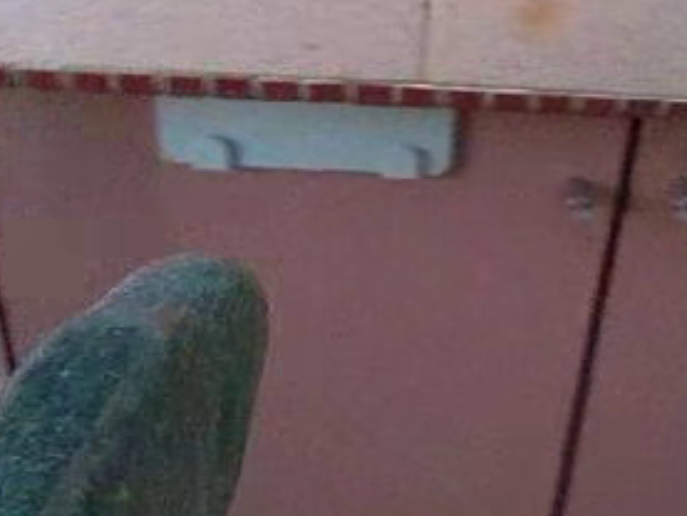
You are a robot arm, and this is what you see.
Is the spot at pixel (102, 321) or is the spot at pixel (489, 224) the farther one from the camera? spot at pixel (489, 224)
Guess how far the spot at pixel (474, 152) is from the lens. (Unit: mm) Digits only. 510
Using depth, how far is the spot at pixel (102, 321) from the spot at pixel (474, 152) in mm? Digits only. 442
What's the distance from my viewpoint to the spot at pixel (675, 343) in mm? Digits only. 590
